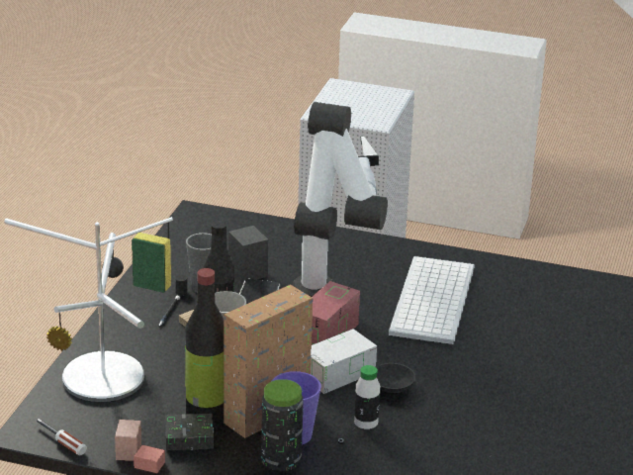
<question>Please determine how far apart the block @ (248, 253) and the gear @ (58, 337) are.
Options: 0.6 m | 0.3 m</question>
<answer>0.6 m</answer>
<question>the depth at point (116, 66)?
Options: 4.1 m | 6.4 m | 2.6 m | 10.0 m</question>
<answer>6.4 m</answer>
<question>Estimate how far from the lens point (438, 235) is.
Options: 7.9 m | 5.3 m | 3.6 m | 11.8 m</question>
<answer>5.3 m</answer>
